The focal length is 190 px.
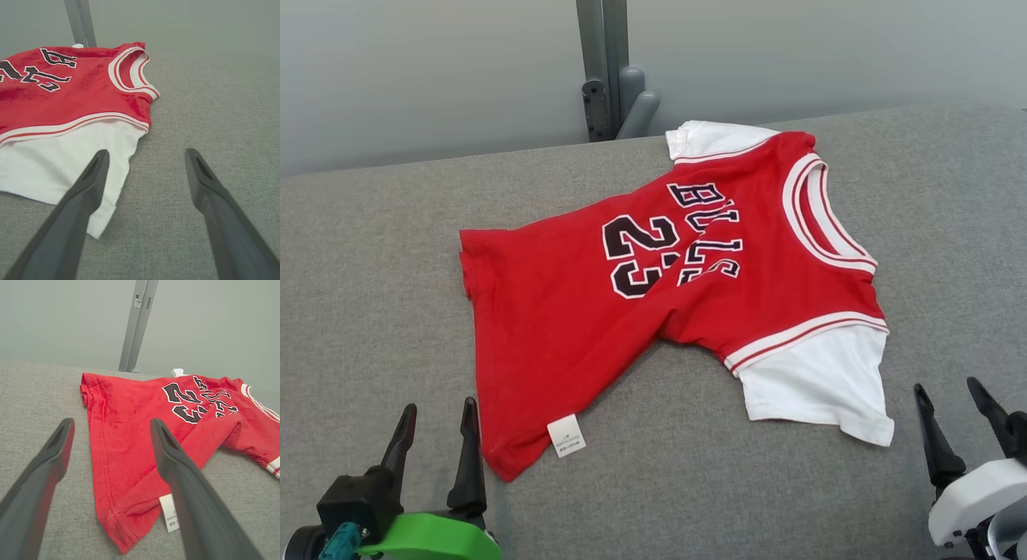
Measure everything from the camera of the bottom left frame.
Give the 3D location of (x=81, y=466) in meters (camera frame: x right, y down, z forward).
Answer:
(-0.062, 0.050, 0.197)

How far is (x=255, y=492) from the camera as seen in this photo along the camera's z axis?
0.787 ft

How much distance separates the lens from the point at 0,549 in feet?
0.151

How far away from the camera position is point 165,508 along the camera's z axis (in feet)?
0.591

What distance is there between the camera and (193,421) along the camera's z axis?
30.6 centimetres

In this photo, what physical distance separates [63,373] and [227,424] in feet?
0.917

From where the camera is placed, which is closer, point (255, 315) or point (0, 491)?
point (0, 491)

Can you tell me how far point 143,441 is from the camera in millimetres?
249

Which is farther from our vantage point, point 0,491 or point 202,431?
point 202,431

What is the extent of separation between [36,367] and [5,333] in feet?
1.036

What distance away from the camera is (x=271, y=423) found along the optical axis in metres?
0.347

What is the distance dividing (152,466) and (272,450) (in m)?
0.171

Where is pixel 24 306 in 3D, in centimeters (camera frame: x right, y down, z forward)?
(-32.6, -32.6, 47.8)

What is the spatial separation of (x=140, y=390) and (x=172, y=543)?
21.8cm

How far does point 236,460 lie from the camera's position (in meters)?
0.271

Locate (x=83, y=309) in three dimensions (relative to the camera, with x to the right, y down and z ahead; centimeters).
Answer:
(-16.5, -33.4, 53.6)

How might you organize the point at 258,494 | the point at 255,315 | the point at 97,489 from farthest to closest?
the point at 255,315 → the point at 258,494 → the point at 97,489

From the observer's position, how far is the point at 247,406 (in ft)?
1.181

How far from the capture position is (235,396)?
0.389m

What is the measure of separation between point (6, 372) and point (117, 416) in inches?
8.58

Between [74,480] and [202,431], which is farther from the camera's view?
[202,431]

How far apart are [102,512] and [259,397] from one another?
0.480 meters

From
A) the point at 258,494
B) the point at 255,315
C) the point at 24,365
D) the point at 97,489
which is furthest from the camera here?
the point at 255,315
